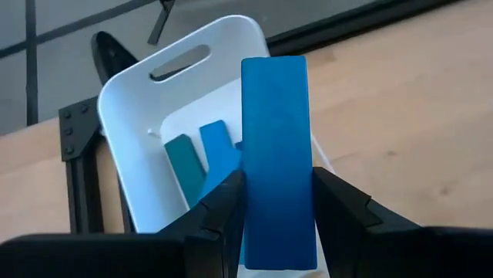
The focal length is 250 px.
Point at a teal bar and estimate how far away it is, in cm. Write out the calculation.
Position in the image: (185, 166)
Edges: (175, 175), (201, 164)
Apparent size = √((201 − 175)² + (175 − 164)²) = 28 px
Actual size ≈ 2.7 cm
Depth = focal length × actual size / apparent size = 250 × 2.7 / 28 = 24.1 cm
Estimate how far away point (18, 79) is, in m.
1.452
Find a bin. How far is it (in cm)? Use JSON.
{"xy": [123, 116], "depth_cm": 21.1}
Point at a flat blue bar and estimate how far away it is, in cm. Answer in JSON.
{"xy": [276, 147], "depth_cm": 10.2}
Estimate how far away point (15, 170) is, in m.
0.289
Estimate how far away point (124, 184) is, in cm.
17.2
